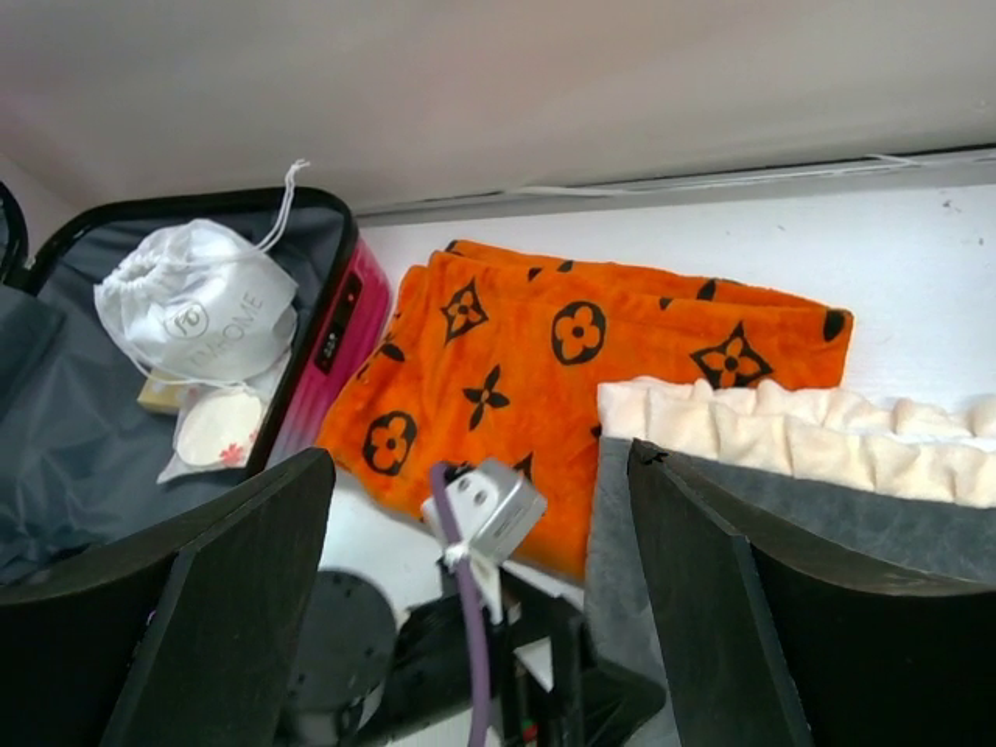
Prompt: From the tips of the fingers, how far forward along the approach axis is the cream cloth at <778, 428>? Give it in cm. Answer in JSON.
Response: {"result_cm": 14.5}

Prompt: Compute the distance along the gripper's forward axis from the finger tips to the orange patterned cloth at <529, 366>. Give it in cm. Answer in JSON.
Response: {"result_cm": 26.1}

Prompt: what's the side-to-side gap from the fingers to the orange patterned cloth at <529, 366>
Give it in cm. Answer in JSON. Count left as positive.
Response: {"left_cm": -3.1}

